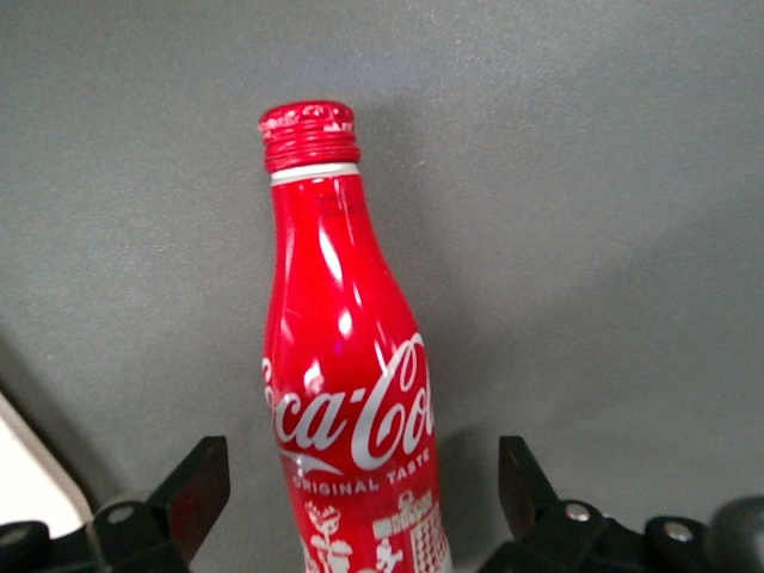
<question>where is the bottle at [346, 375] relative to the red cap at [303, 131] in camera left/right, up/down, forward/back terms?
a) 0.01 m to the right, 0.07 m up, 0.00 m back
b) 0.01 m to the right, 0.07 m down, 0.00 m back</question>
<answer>b)</answer>
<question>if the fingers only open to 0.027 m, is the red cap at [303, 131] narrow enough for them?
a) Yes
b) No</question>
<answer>a)</answer>
